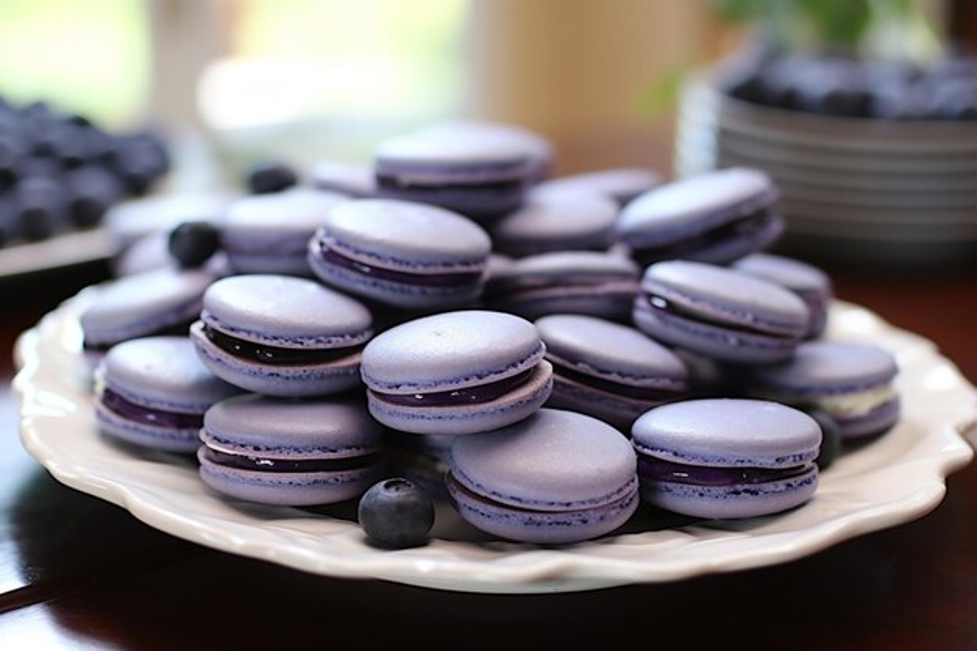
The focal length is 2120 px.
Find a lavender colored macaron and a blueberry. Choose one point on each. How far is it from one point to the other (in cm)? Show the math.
Lavender colored macaron: at (545, 478), depth: about 50.0 cm
Blueberry: at (397, 514), depth: about 49.8 cm
Difference in the image plane: about 3.6 cm
Depth difference = 50.0 - 49.8 = 0.2 cm
Total distance = sqrt(difference in the image plane^2 + depth difference^2) = sqrt(3.6^2 + 0.2^2) = 3.6 cm
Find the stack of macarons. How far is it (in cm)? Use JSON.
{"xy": [493, 341], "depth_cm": 51.3}
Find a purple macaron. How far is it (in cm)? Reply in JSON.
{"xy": [456, 373], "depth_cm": 50.5}
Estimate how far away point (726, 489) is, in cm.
51.5
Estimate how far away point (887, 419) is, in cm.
59.4
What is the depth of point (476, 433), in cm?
51.6
